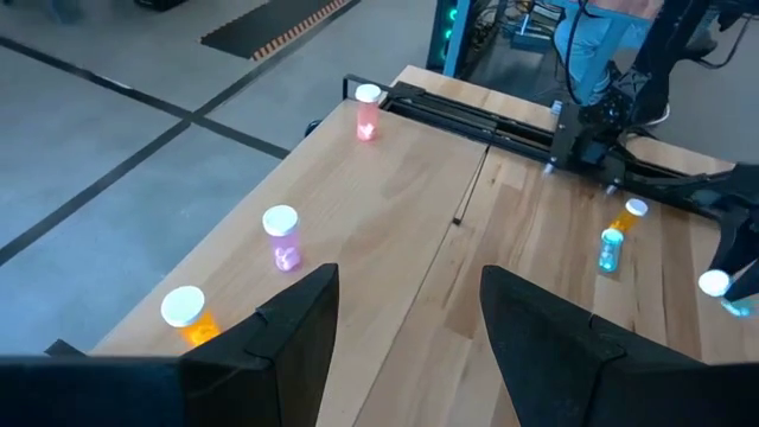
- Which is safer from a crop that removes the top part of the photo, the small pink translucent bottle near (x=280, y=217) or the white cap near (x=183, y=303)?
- the white cap
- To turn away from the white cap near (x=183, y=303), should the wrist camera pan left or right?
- right
